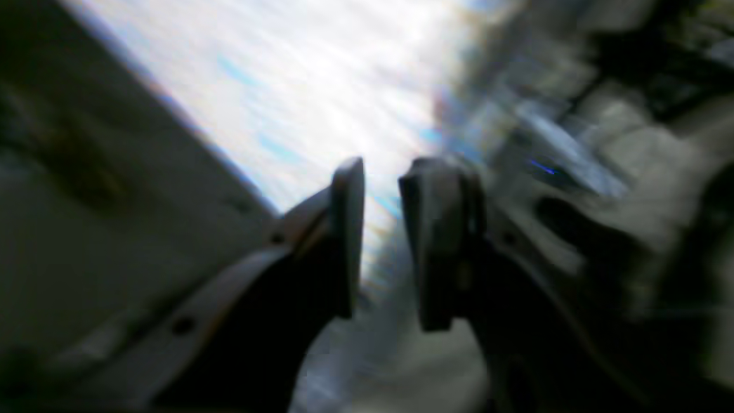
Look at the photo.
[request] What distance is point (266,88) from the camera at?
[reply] 33.4cm
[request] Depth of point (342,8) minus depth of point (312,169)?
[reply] -11.8cm
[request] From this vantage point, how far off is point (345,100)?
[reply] 27.2cm
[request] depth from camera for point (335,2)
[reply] 23.3cm
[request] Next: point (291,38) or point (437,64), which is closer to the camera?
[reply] point (437,64)
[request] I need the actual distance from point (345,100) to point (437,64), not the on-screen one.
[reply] 8.4cm
